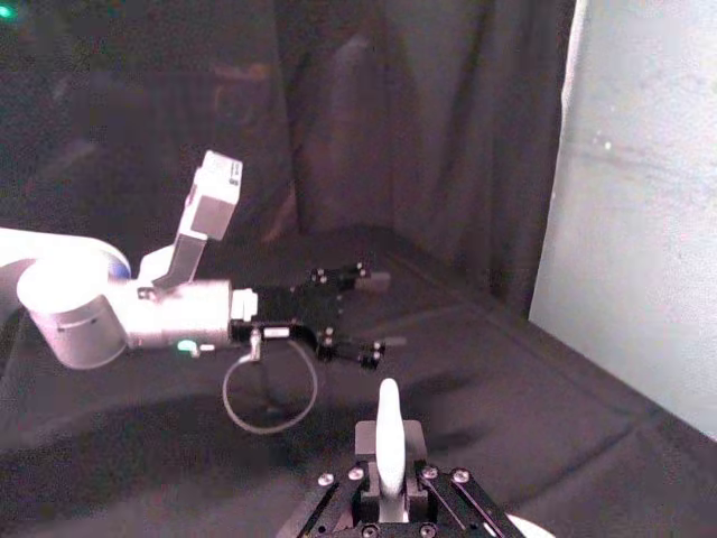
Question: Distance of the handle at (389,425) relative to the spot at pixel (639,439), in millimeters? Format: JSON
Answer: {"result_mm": 388}

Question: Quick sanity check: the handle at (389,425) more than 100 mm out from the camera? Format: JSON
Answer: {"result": true}

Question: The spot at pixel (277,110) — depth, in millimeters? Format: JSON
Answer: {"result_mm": 747}

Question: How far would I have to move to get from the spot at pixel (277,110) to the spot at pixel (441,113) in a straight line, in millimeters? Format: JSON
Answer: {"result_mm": 301}

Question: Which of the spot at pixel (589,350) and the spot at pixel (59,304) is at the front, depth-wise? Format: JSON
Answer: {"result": "spot at pixel (59,304)"}

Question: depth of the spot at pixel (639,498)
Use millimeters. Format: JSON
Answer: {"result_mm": 362}

